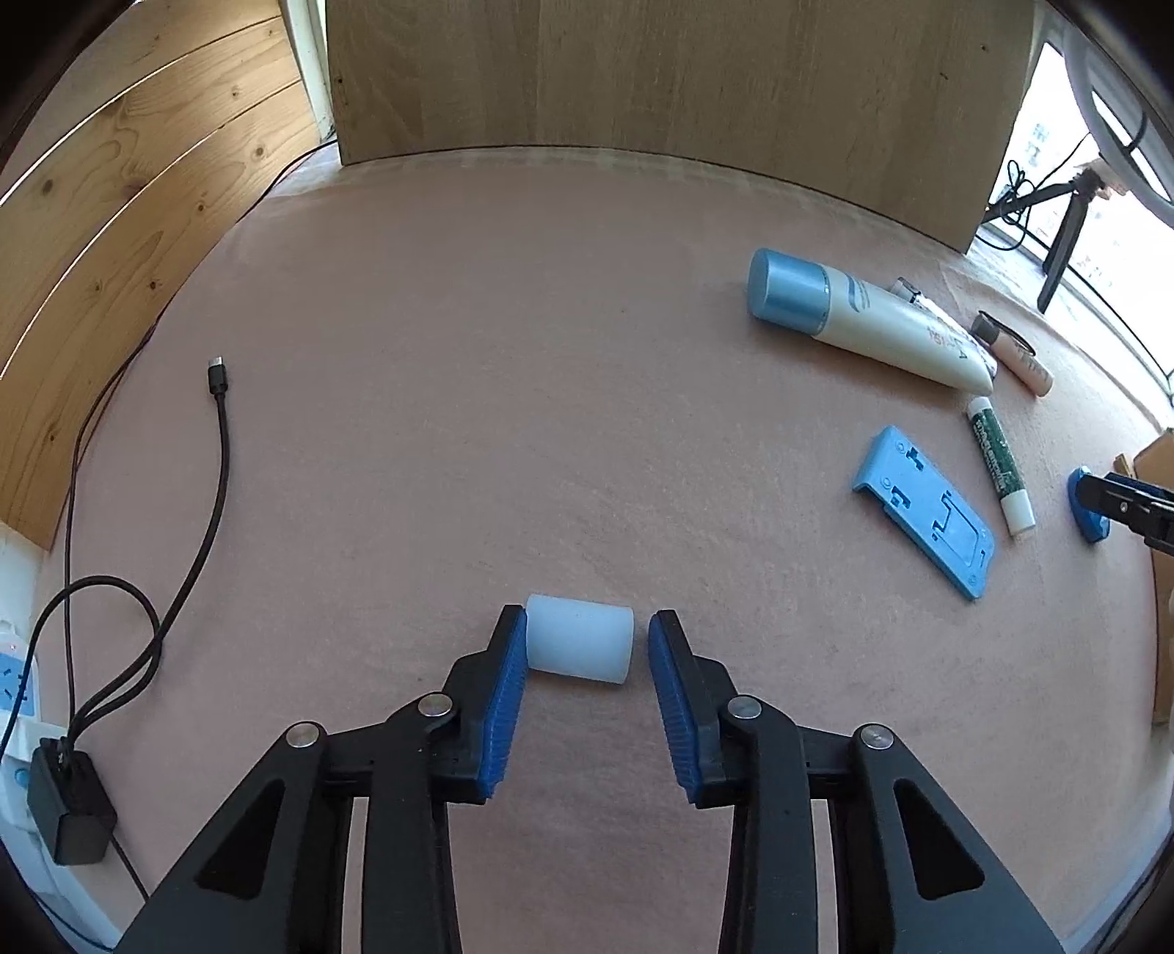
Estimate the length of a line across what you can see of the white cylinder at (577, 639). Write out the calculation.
Actual size ~ 2.3 cm
Opposite edges: (572, 677), (583, 600)
Apparent size = sqrt((583 - 572)**2 + (677 - 600)**2) = 78 px
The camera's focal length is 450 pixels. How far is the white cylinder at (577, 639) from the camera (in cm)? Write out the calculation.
Distance = focal length * actual size / apparent size = 450 * 2.3 / 78 = 13.3 cm
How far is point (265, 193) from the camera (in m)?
0.27
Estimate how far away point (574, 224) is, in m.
0.22
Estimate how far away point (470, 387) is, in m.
0.17
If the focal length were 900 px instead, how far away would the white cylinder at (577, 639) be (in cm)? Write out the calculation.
Distance = focal length * actual size / apparent size = 900 * 2.3 / 78 = 26.5 cm
